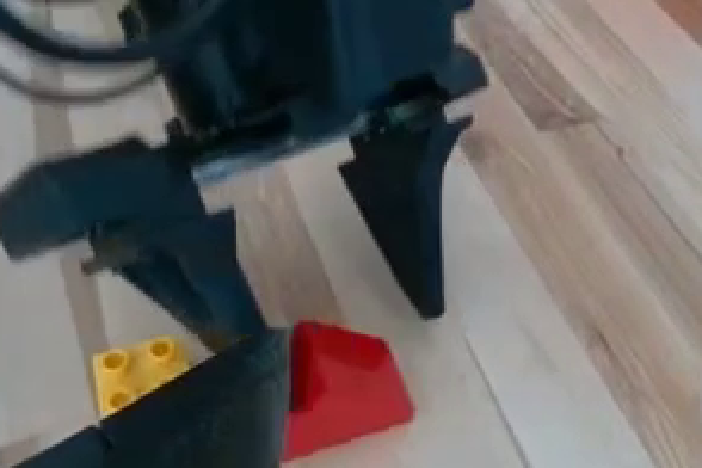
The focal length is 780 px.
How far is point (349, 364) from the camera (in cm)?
27.3
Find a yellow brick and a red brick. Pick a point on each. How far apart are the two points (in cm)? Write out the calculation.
Yellow brick: at (132, 368), depth ≈ 27.1 cm
Red brick: at (340, 388), depth ≈ 26.9 cm
Offset across the image ≈ 7.3 cm
Depth offset = 27.1 − 26.9 = 0.2 cm
Total distance = √(offset across the image² + depth offset²) = √(7.3² + 0.2²) = 7.3 cm
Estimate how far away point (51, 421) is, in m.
0.277
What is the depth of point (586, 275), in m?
0.342
